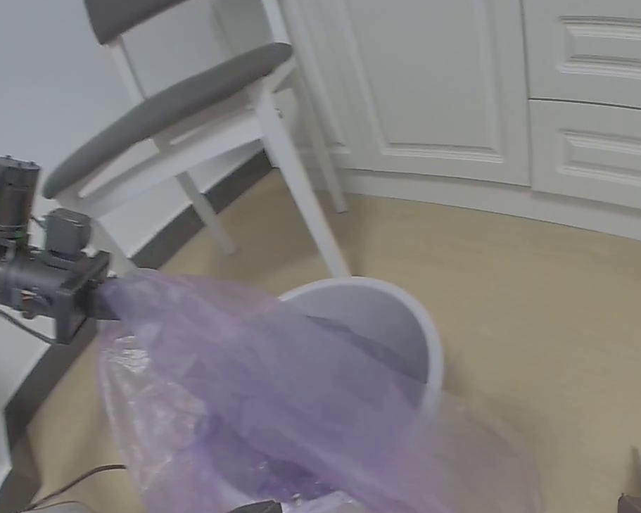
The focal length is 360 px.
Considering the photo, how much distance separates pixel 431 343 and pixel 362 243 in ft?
1.912

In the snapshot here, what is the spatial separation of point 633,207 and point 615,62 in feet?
0.868

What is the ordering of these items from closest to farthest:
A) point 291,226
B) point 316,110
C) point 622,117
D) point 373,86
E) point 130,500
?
point 622,117 < point 130,500 < point 373,86 < point 316,110 < point 291,226

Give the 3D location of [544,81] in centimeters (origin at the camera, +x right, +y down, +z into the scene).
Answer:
(32.8, -29.5, 48.7)

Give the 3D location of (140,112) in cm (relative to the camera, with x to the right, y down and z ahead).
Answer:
(-24.9, -19.4, 49.3)

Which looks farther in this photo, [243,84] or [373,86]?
[373,86]

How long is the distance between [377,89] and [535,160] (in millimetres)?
349

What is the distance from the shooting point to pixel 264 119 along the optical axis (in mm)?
485

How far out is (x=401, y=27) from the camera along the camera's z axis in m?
0.610

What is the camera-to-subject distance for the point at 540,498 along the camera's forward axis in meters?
0.308

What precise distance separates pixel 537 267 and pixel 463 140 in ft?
0.943

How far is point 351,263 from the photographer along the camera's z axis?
2.628ft

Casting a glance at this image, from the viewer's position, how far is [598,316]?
0.448 m

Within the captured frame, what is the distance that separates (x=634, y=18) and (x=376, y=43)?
450mm

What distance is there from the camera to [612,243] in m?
0.544

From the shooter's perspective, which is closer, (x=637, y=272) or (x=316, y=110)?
(x=637, y=272)

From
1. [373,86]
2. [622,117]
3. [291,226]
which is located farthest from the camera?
[291,226]

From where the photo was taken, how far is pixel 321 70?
80.3 cm

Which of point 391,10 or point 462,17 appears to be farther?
point 391,10

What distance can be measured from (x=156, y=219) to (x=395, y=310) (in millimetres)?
1041

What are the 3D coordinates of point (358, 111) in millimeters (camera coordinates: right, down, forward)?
(72, -323, 811)

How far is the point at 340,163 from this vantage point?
3.180 ft

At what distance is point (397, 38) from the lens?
2.068ft
